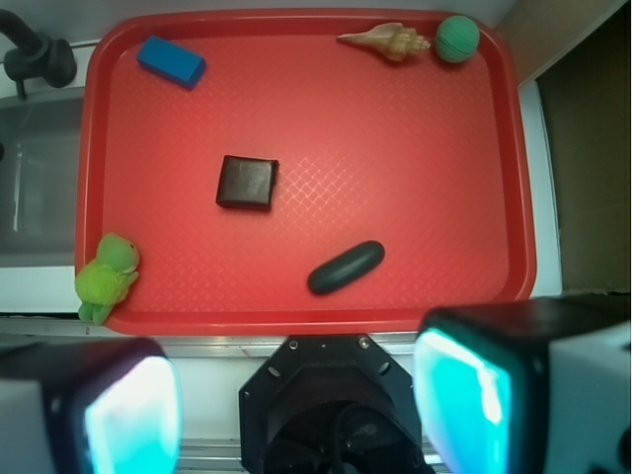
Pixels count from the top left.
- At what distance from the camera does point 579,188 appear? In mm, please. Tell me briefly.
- Point 579,188 has a depth from the camera of 282 mm.
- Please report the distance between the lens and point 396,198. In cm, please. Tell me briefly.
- From where the picture was taken, point 396,198 is about 29.9 cm away.
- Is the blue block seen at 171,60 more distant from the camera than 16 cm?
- Yes
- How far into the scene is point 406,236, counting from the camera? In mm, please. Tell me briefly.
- The z-distance from the camera to point 406,236 is 295 mm.
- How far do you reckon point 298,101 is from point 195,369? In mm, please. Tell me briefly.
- Point 298,101 and point 195,369 sit about 264 mm from each other.
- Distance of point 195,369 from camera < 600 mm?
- Yes
